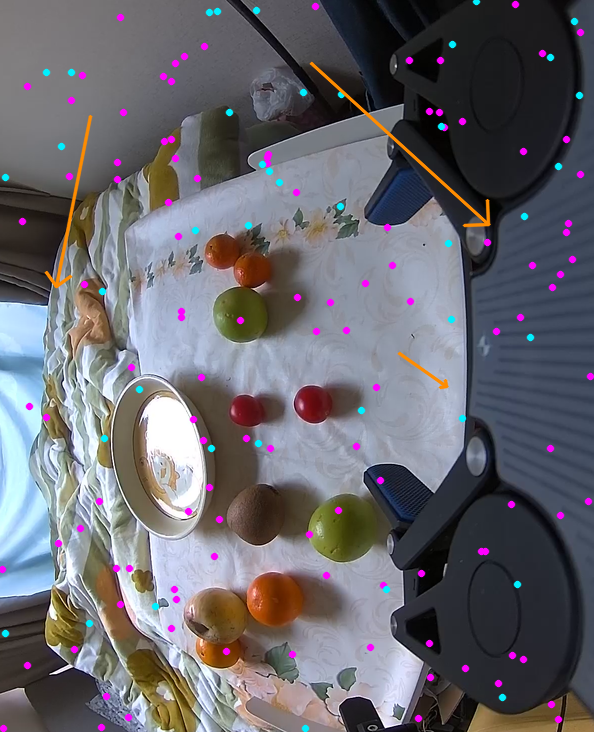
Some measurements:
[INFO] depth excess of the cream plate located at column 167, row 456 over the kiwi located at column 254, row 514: 11.3 centimetres
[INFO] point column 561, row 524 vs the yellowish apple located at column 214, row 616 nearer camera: point column 561, row 524
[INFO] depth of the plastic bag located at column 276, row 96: 67.3 centimetres
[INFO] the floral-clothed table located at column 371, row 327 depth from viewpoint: 29.0 centimetres
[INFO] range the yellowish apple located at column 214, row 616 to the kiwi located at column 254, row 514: 13.7 centimetres
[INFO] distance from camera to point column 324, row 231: 31.4 centimetres
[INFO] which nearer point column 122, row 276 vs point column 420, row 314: point column 420, row 314
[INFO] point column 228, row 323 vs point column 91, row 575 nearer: point column 228, row 323
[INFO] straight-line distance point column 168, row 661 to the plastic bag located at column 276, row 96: 145.2 centimetres
